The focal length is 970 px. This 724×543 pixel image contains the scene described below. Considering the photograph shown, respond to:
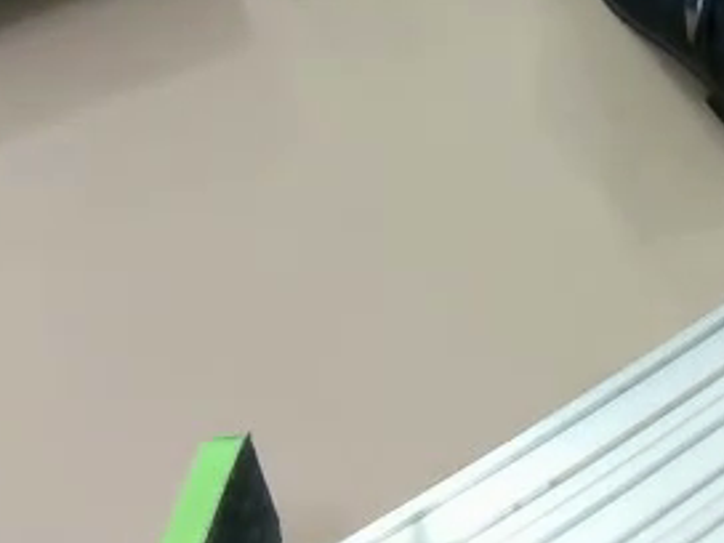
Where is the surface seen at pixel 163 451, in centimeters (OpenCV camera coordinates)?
(-10.9, 9.8, 51.4)

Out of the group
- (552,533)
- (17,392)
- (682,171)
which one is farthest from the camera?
(552,533)

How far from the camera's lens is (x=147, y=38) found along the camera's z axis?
0.56 metres

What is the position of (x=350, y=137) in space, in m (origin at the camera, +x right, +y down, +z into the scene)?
(-0.008, -0.077, 0.556)

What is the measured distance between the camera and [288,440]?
0.52m

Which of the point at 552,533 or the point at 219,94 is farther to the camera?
the point at 552,533

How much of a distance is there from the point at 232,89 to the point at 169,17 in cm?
6.3

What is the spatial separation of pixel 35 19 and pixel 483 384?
0.35 meters

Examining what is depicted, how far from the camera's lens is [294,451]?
51.7cm

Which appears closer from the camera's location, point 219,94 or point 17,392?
point 17,392

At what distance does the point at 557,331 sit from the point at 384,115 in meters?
0.16

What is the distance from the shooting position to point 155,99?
556mm

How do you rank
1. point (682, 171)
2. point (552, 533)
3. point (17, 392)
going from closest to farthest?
point (17, 392), point (682, 171), point (552, 533)

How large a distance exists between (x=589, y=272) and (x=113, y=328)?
10.67 inches

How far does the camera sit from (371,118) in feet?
1.83

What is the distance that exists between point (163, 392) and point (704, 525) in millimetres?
392

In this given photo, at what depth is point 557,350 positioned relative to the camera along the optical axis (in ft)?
1.75

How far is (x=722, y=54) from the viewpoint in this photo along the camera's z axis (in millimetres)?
514

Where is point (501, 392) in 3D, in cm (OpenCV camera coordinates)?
(7.6, 6.7, 52.7)

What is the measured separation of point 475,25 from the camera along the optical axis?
0.57 m

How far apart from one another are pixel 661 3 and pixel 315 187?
0.23 metres

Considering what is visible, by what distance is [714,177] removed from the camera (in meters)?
0.56

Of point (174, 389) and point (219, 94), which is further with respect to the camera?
point (219, 94)
